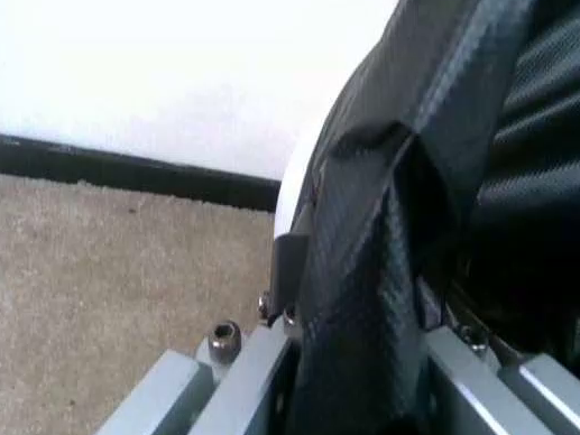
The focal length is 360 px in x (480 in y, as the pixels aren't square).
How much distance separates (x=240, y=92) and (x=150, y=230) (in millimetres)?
204

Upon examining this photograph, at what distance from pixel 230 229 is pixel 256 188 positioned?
0.06 metres

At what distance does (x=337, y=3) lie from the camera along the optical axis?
42.5cm

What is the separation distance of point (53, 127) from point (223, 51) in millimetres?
248

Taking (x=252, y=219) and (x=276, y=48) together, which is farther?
(x=252, y=219)

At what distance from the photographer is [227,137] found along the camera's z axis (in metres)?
0.53

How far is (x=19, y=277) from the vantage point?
0.45 m

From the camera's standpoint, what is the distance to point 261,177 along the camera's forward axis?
1.916ft

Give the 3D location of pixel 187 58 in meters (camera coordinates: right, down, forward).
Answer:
(-0.125, -0.146, 0.448)

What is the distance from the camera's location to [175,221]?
55.6 cm

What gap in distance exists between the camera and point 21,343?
41.2 cm

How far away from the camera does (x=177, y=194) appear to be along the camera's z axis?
57.3cm

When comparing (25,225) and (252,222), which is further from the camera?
(252,222)

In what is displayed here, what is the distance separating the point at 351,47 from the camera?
0.46 m

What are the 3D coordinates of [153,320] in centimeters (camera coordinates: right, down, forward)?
(-17.8, 10.1, 47.2)

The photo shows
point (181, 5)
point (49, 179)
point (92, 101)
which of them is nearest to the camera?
point (181, 5)

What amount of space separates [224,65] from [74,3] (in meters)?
0.17

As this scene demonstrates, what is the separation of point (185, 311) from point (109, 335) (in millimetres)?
95

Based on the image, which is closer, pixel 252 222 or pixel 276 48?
pixel 276 48

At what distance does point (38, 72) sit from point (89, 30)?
0.08m

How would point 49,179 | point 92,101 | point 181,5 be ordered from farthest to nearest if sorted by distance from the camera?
point 49,179, point 92,101, point 181,5

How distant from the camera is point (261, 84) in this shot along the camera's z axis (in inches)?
18.98

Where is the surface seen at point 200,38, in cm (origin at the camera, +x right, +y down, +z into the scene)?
(-10.6, -16.0, 43.5)
